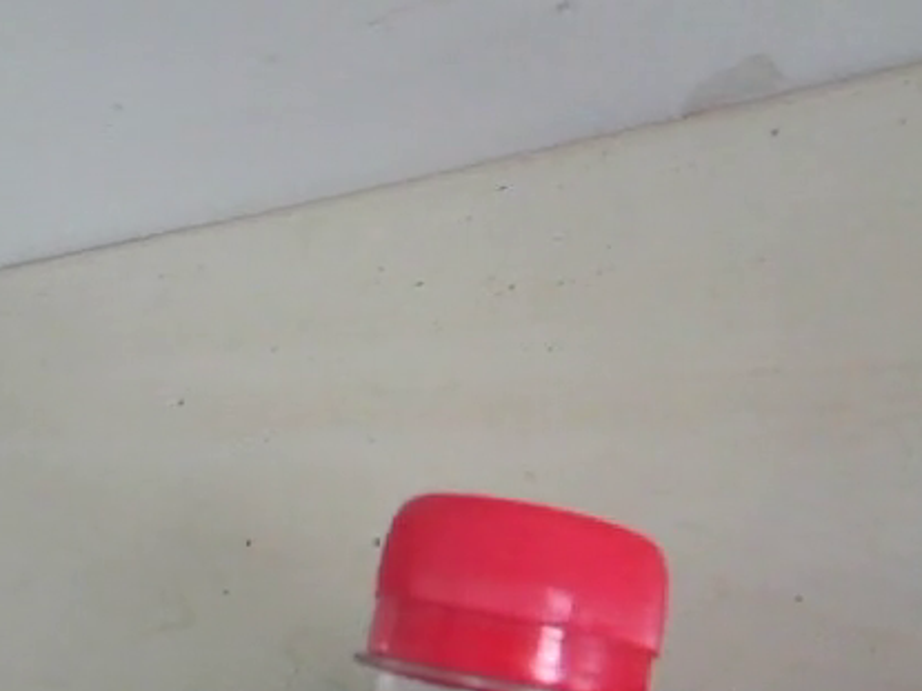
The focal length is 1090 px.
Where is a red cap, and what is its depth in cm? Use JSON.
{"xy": [516, 583], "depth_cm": 9.6}
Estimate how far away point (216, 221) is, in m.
0.30
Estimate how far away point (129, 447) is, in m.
0.28
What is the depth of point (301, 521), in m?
0.23
